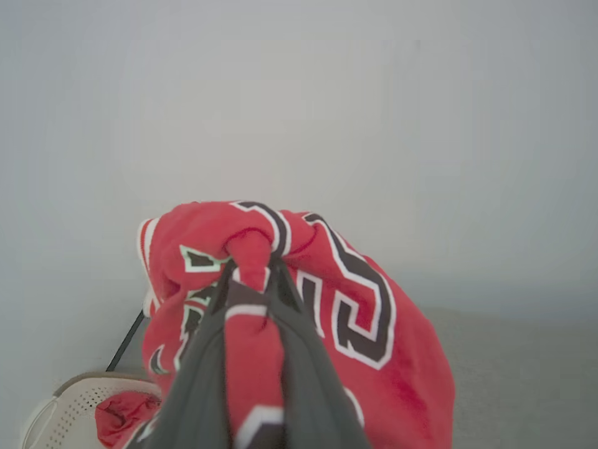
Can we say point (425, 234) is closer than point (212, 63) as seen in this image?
No

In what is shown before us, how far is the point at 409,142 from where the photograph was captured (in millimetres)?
436

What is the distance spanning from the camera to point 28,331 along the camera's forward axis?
48.4 centimetres

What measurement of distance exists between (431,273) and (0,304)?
0.726 m

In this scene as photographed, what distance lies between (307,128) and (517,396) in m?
0.429

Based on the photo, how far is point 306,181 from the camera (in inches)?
19.11

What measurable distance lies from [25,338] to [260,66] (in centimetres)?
60.5

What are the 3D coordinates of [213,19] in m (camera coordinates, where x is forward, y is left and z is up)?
(0.364, 0.107, 0.259)

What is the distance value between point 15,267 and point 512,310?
0.871 meters

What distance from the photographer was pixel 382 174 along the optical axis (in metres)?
0.471

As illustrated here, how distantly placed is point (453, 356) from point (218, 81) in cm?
48.8

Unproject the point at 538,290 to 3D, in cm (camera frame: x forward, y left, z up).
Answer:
(56.0, -40.5, -11.2)

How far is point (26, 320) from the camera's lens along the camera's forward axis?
476mm

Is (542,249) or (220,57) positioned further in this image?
(542,249)

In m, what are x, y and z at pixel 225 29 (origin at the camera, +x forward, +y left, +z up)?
(0.370, 0.093, 0.248)

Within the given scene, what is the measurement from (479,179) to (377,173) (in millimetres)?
136

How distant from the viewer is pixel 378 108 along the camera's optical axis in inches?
16.21

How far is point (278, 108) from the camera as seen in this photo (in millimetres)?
426

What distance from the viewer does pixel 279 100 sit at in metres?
0.419

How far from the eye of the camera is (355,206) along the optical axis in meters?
0.506

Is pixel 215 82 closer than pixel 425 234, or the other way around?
pixel 215 82
